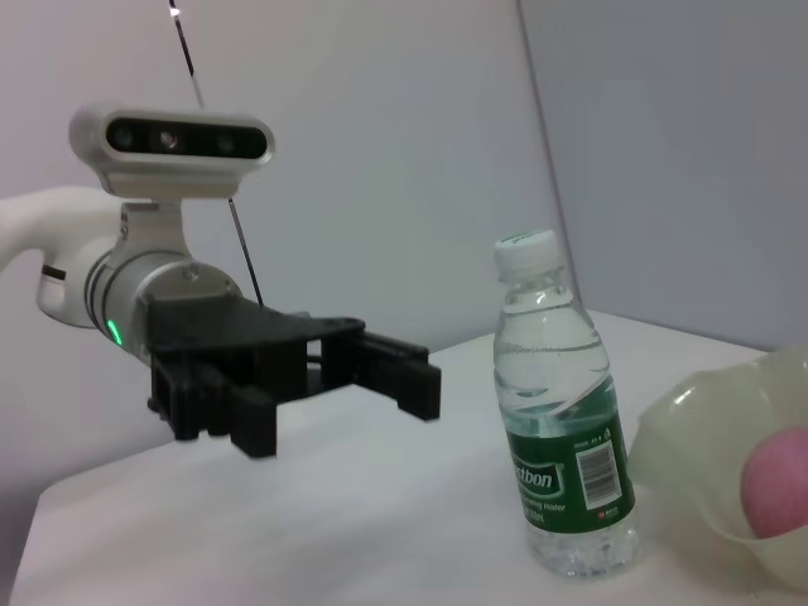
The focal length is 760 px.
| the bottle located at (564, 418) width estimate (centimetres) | 5.7 |
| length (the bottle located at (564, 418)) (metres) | 0.177 |
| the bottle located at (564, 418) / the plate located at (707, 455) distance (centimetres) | 11.6 |
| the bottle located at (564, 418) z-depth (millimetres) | 373 |
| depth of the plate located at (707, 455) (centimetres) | 43.6 |
